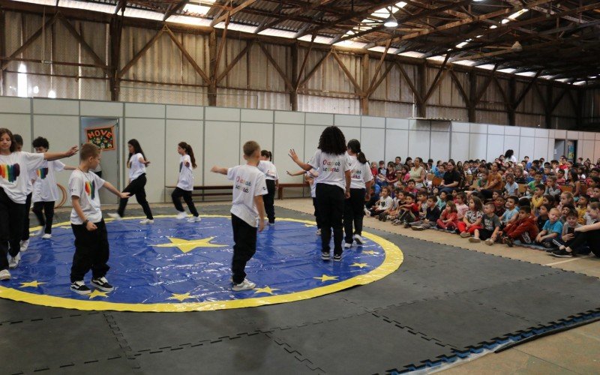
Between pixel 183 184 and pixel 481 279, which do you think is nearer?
pixel 481 279

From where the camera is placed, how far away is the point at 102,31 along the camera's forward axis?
1736 centimetres

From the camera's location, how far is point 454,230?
1008 centimetres

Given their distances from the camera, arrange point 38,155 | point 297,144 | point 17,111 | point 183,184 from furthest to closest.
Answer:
point 297,144, point 17,111, point 183,184, point 38,155

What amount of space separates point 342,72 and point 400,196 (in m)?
12.7

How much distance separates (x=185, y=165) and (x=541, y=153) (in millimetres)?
21083

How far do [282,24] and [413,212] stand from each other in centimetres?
1236

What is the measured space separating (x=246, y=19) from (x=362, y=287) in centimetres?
1640

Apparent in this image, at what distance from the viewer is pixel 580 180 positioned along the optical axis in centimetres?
1259

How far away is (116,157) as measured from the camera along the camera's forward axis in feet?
46.8

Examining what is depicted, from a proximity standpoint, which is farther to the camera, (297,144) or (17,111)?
(297,144)

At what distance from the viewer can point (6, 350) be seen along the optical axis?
3684mm

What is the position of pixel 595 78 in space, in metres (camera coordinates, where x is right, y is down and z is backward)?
(20.13, -7.43, -31.91)

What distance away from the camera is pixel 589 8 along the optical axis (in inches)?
627

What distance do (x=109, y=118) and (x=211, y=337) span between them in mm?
11602

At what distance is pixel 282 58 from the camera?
837 inches

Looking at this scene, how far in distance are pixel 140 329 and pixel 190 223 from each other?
20.0ft

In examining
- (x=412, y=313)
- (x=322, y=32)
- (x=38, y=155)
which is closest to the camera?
(x=412, y=313)

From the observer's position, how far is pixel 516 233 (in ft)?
28.9

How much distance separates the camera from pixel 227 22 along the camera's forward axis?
1711 cm

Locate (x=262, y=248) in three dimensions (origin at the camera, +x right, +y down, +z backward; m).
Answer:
(-0.62, 1.01, -7.72)

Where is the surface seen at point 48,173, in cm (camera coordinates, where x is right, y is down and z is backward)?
(-432, -24, -805)

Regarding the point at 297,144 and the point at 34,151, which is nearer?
the point at 34,151
